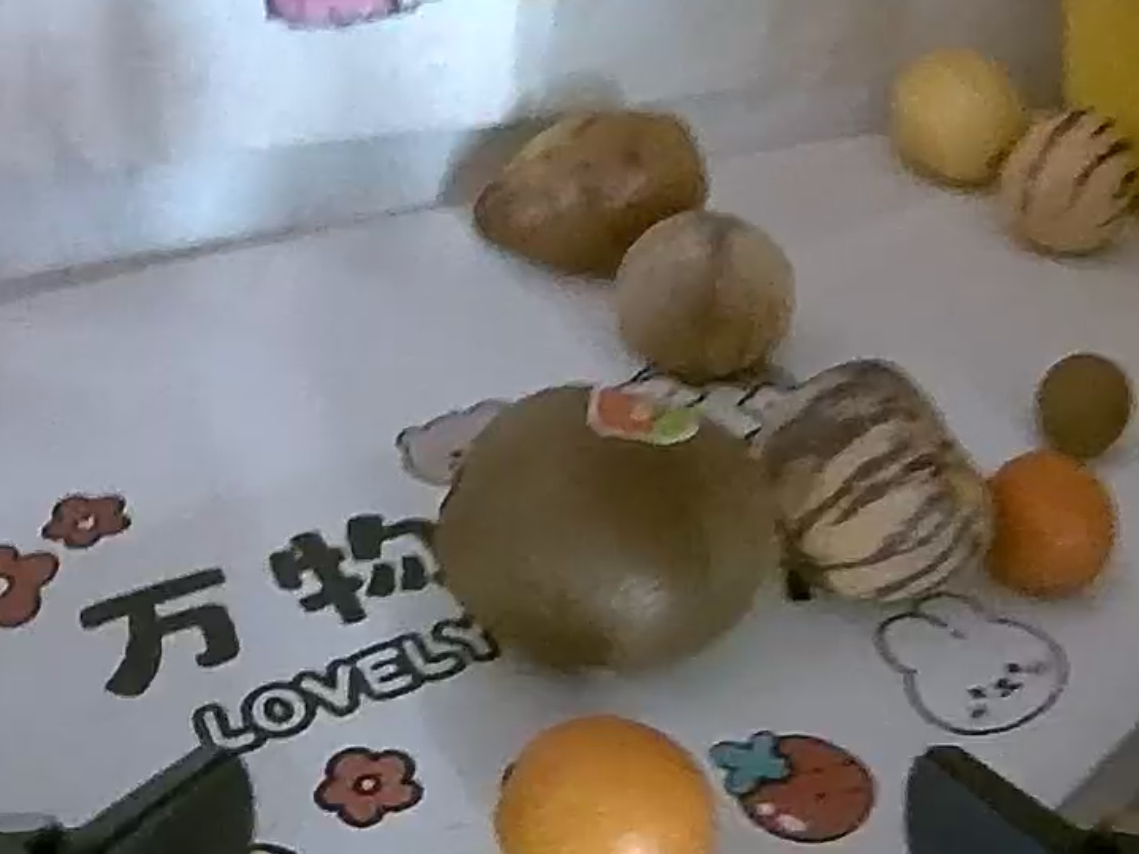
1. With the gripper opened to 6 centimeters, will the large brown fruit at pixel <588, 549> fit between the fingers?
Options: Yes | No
Yes
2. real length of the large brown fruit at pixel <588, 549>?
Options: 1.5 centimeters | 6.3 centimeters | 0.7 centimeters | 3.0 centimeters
6.3 centimeters
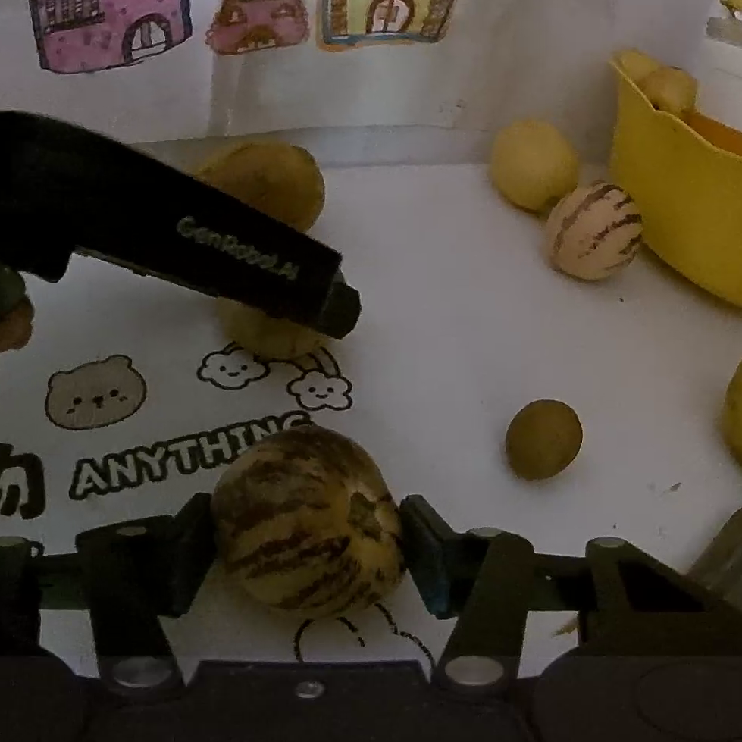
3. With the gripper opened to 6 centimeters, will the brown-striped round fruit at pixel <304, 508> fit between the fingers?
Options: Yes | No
Yes
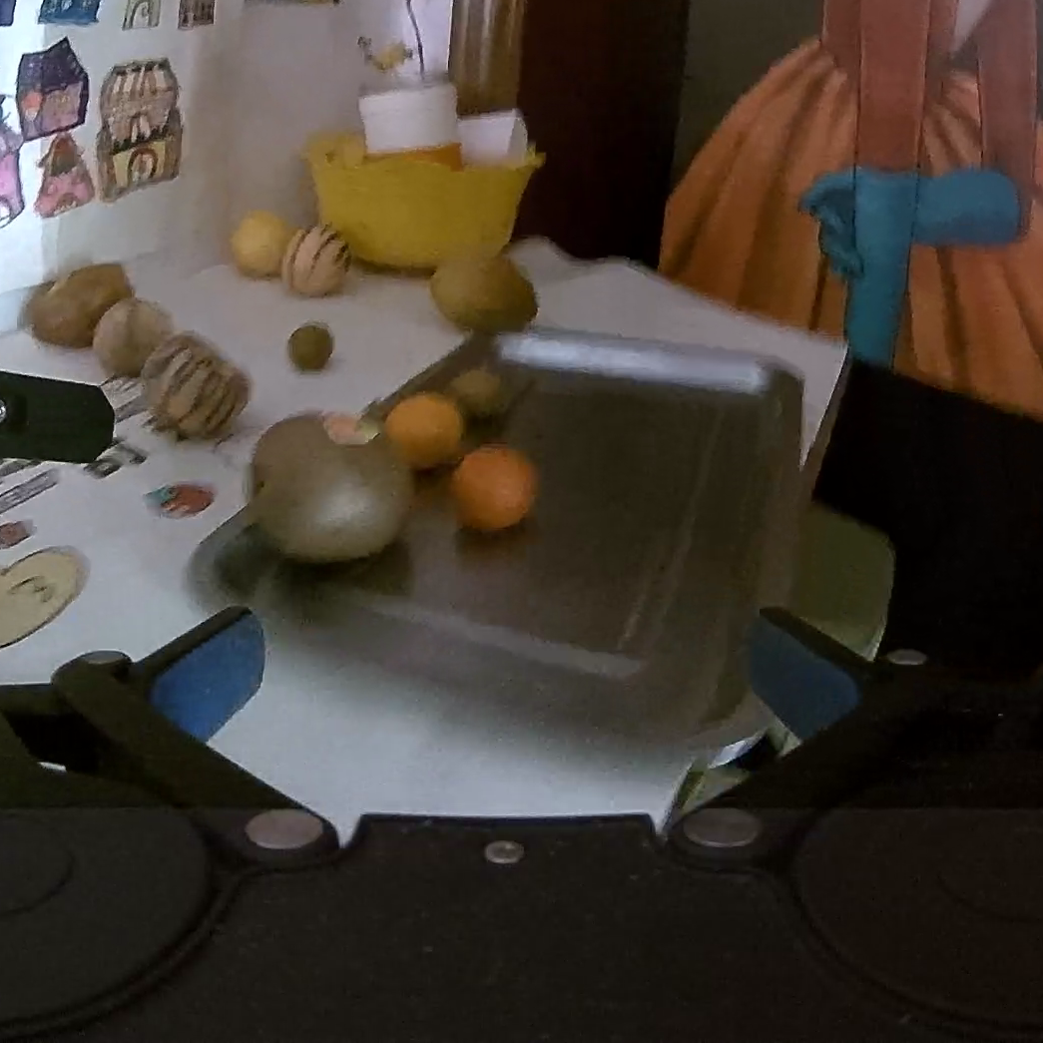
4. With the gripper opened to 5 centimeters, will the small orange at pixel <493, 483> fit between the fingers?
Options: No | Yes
Yes
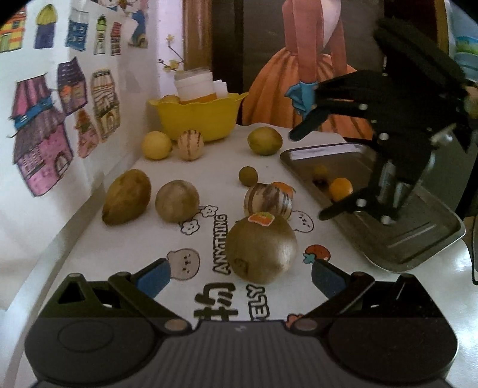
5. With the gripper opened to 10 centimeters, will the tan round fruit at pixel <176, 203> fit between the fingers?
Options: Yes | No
Yes
